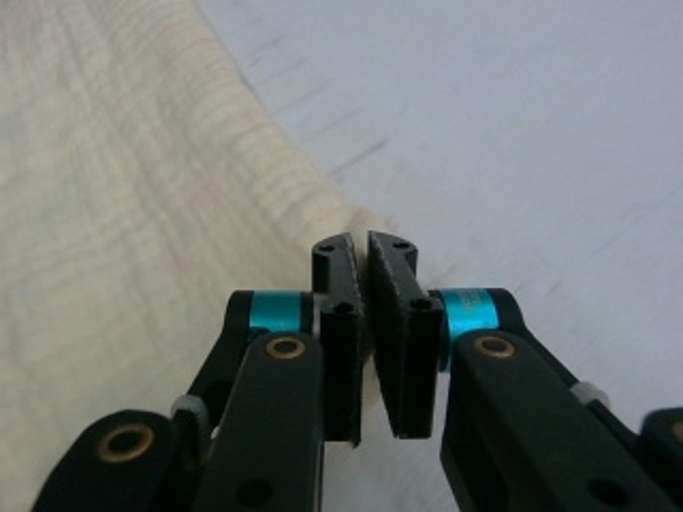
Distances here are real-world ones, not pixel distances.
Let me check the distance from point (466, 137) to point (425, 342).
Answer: 11.4 cm
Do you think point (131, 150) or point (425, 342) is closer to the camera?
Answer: point (425, 342)
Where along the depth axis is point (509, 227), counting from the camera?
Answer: 15.2 cm
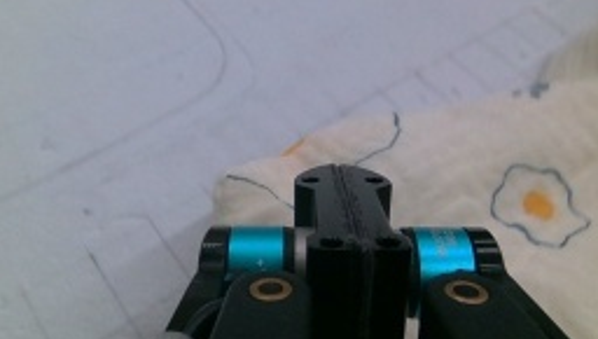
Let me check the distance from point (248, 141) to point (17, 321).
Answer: 8.8 cm
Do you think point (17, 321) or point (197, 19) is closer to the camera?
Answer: point (17, 321)
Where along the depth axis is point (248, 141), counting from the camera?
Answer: 17.5 cm
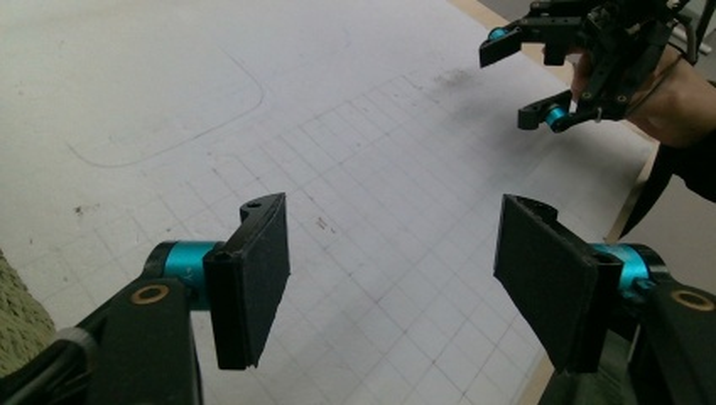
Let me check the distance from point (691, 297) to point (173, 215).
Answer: 23.9 cm
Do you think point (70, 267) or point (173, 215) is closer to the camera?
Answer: point (70, 267)
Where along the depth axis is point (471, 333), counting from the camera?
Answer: 23.5 cm
